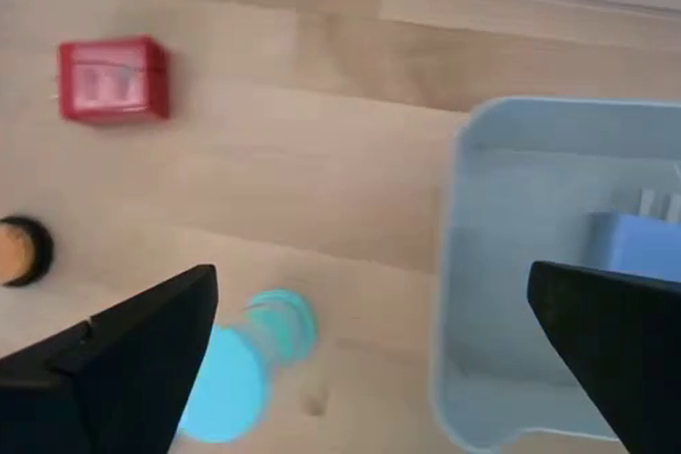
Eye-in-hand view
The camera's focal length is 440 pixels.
Input: Drag the blue plug block at pixel (650, 249) horizontally toward the nearest side edge of the frame. Which of its sides is at the front, left or right? Format: JSON
Output: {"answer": "right"}
Input: If the grey tray at pixel (488, 238) were shoved to the right across the picture, would it head toward the middle or the edge? Format: JSON
Output: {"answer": "the edge"}
Input: Is a right pan the correct fix for the grey tray at pixel (488, 238) being off-centre? Format: JSON
Output: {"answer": "yes"}
Input: To tow the blue plug block at pixel (650, 249) toward the nearer side edge of the picture, do you pull it left? Format: JSON
Output: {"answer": "no"}
Input: To bring the mint-green hourglass at pixel (245, 365) within the gripper's grasp, should the gripper travel toward the camera image's right side? Format: JSON
Output: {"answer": "no"}
